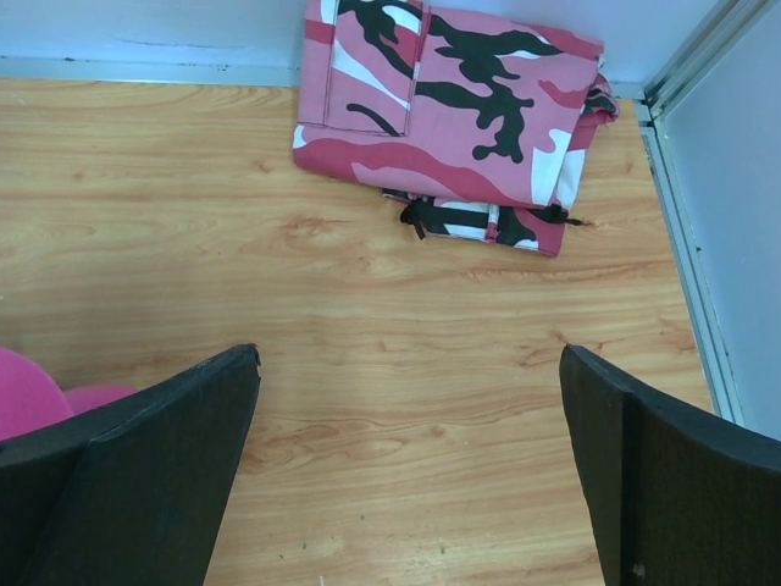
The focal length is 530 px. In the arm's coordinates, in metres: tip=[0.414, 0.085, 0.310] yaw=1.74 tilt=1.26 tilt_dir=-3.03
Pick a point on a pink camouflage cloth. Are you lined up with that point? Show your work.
Pink camouflage cloth: pixel (457, 98)
Where the gripper would land if lowered vertically: (358, 450)
Error right in the image ≈ 0.063 m
Error up in the image ≈ 0.277 m
Image right, in the arm's axes = (cos(yaw), sin(yaw)) = (cos(1.74), sin(1.74)) = (-0.168, 0.986)
Image up, in the arm's axes = (-sin(yaw), cos(yaw)) = (-0.986, -0.168)
Move = error right × image right + error up × image up = 0.063 × (-0.168, 0.986) + 0.277 × (-0.986, -0.168) = (-0.284, 0.016) m
New position = tip + move = (0.414, 0.085) + (-0.284, 0.016) = (0.130, 0.101) m
Distance to move = √((-0.284)² + 0.016²) = 0.284 m
Lined up (within 0.02 m)? 0.284 ≥ 0.02, so no
